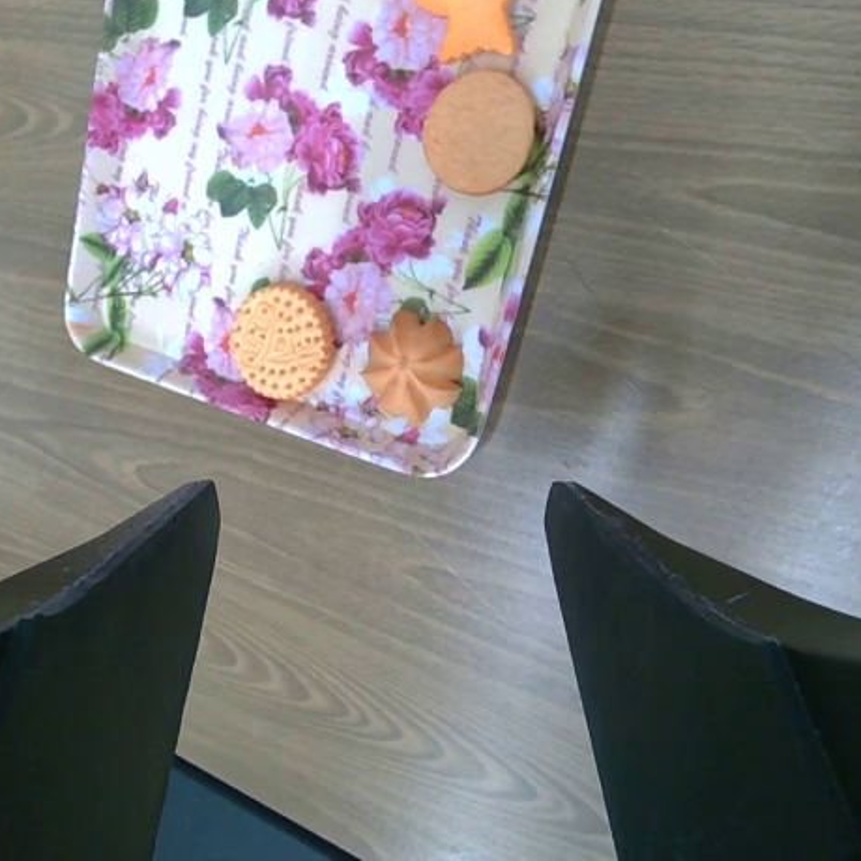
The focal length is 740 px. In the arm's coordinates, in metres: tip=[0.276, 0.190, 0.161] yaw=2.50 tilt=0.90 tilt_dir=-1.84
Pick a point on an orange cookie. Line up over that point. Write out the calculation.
Orange cookie: pixel (283, 335)
Where the gripper would land: (537, 436)
Error right in the image ≈ -0.102 m
Error up in the image ≈ 0.039 m
Image right, in the arm's axes = (cos(yaw), sin(yaw)) = (cos(2.50), sin(2.50)) = (-0.801, 0.598)
Image up, in the arm's axes = (-sin(yaw), cos(yaw)) = (-0.598, -0.801)
Move = error right × image right + error up × image up = -0.102 × (-0.801, 0.598) + 0.039 × (-0.598, -0.801) = (0.058, -0.092) m
New position = tip + move = (0.276, 0.190) + (0.058, -0.092) = (0.334, 0.098) m
Distance to move = √(0.058² + (-0.092)²) = 0.109 m
Lined up before moving (within 0.02 m)? 0.109 ≥ 0.02, so no
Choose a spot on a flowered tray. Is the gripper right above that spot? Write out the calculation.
Flowered tray: pixel (266, 92)
Where the gripper would land: (537, 436)
Error right in the image ≈ -0.112 m
Error up in the image ≈ 0.141 m
Image right, in the arm's axes = (cos(yaw), sin(yaw)) = (cos(2.50), sin(2.50)) = (-0.801, 0.598)
Image up, in the arm's axes = (-sin(yaw), cos(yaw)) = (-0.598, -0.801)
Move = error right × image right + error up × image up = -0.112 × (-0.801, 0.598) + 0.141 × (-0.598, -0.801) = (0.005, -0.180) m
New position = tip + move = (0.276, 0.190) + (0.005, -0.180) = (0.281, 0.010) m
Distance to move = √(0.005² + (-0.180)²) = 0.180 m
Lined up (within 0.02 m)? 0.180 ≥ 0.02, so no
